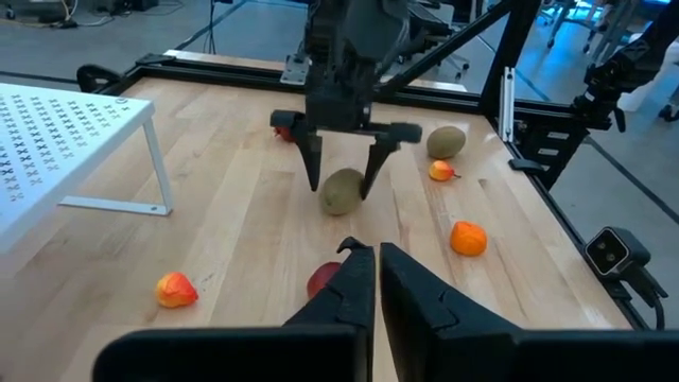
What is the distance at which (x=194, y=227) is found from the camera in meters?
0.39

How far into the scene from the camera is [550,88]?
326.7 cm

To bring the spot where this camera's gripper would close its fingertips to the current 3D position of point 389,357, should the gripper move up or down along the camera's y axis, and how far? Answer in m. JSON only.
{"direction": "down", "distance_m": 0.122}

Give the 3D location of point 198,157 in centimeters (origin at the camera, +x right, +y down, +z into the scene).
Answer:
(-20.9, -5.4, 49.9)

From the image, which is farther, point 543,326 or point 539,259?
point 539,259

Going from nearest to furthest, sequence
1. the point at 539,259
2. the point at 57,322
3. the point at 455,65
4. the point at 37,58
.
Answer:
the point at 57,322 < the point at 539,259 < the point at 37,58 < the point at 455,65

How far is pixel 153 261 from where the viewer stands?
1.141ft

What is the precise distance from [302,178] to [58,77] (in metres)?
3.01

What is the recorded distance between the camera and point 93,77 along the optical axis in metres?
0.62

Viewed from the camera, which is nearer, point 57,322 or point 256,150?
point 57,322

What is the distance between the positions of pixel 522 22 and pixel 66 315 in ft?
2.58

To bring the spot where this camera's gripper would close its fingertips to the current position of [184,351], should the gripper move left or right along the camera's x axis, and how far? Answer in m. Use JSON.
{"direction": "left", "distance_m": 0.027}

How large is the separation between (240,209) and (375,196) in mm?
178

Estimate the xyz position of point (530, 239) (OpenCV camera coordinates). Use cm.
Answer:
(24.3, 5.8, 44.0)

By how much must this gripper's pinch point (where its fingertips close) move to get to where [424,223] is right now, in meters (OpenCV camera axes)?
(0.096, 0.018, 0.332)

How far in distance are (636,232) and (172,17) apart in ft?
15.88

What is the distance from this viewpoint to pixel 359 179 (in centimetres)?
42.9

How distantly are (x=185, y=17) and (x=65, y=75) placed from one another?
1961 mm

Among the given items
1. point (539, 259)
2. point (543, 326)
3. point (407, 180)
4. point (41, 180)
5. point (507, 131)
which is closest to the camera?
point (41, 180)

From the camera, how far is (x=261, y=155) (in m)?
0.52

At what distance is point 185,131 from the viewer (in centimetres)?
55.0

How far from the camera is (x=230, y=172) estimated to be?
1.569 feet

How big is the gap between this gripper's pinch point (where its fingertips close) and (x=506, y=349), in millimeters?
73

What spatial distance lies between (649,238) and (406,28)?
7.350ft

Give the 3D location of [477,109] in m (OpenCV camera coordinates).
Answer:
(0.292, -0.182, 0.736)

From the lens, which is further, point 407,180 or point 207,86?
point 207,86

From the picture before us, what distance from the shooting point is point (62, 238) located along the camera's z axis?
0.36 metres
